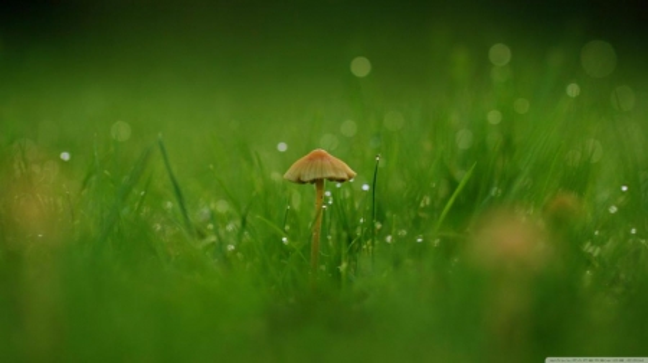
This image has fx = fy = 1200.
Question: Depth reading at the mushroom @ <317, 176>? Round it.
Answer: ~40 cm

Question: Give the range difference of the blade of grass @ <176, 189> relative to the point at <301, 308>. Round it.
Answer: ~6 cm

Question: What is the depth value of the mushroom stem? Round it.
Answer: ~39 cm

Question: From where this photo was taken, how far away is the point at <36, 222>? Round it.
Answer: ~41 cm

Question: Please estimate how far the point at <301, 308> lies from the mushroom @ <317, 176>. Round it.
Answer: ~5 cm

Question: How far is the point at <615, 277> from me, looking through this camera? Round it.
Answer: ~40 cm

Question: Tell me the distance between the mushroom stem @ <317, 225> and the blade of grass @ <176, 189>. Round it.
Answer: ~6 cm

